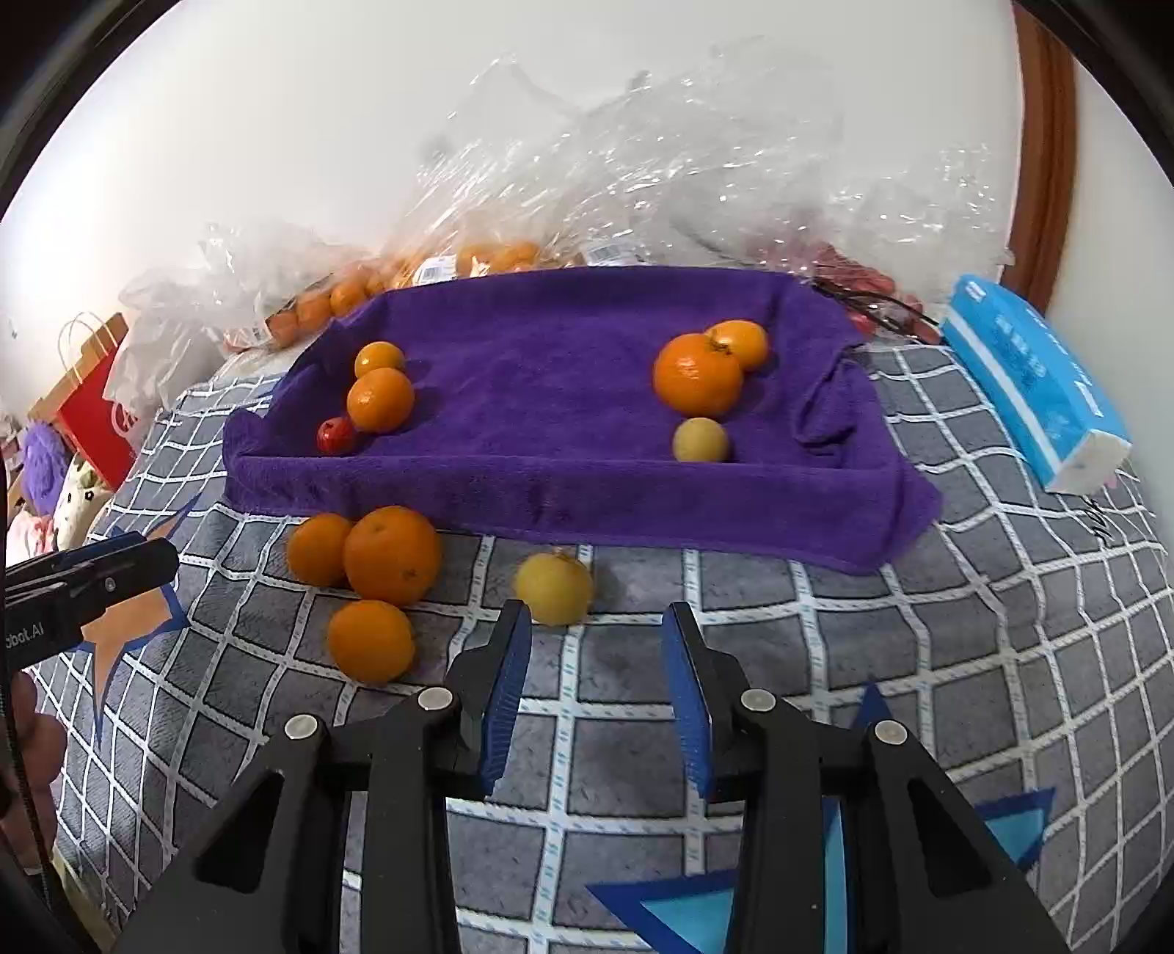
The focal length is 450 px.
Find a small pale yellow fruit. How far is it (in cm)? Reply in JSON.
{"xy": [698, 439], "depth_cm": 18.9}
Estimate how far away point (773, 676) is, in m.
0.137
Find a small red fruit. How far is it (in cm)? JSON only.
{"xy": [336, 432], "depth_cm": 22.5}
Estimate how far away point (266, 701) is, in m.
0.139
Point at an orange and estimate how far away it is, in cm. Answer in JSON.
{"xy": [393, 548], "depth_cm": 15.8}
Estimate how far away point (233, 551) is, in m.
0.198
